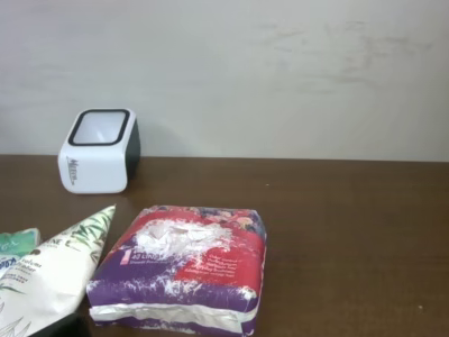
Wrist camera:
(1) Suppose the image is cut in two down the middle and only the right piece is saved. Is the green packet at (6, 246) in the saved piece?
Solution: no
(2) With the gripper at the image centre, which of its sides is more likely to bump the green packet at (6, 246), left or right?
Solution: left
